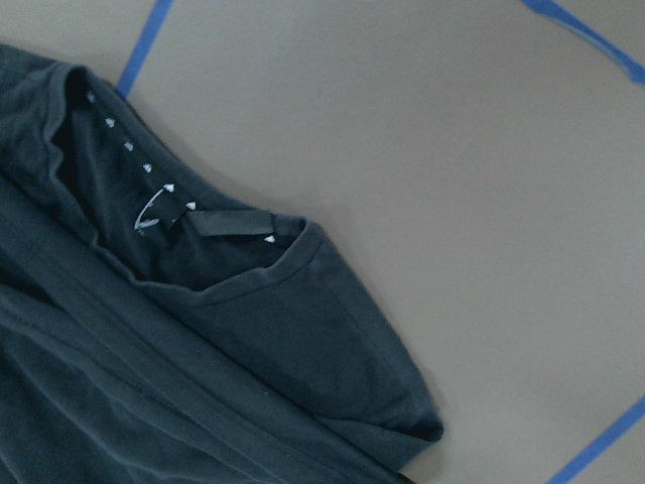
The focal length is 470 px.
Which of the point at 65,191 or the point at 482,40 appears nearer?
the point at 482,40

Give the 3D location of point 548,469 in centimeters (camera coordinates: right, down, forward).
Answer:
(15.4, 15.7, 31.9)

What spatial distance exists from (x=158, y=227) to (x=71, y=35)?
0.137 metres

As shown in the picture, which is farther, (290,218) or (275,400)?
(275,400)

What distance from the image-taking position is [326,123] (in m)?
0.291

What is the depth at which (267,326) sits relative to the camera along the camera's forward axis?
0.320 meters

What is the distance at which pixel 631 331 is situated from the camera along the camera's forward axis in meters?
0.287

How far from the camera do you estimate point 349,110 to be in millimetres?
287

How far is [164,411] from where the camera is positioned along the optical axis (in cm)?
32.8

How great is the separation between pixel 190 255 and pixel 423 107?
0.592ft

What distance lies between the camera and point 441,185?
0.287 meters

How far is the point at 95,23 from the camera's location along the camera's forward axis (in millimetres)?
301

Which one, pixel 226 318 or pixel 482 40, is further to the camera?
pixel 226 318

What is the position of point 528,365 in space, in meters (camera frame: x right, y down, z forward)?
(0.134, 0.082, 0.304)

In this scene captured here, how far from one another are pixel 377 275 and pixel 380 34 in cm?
14.8

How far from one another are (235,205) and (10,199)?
16.6 centimetres

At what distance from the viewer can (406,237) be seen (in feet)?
0.977

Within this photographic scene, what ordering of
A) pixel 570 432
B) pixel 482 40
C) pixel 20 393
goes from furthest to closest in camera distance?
1. pixel 20 393
2. pixel 570 432
3. pixel 482 40

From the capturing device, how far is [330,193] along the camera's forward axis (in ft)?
0.980

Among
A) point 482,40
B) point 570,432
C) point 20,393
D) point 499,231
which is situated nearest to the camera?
point 482,40

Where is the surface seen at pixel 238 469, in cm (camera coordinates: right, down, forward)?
(-6.0, 16.1, 32.7)

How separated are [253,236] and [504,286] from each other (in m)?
0.164

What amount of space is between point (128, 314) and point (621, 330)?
32.4 centimetres
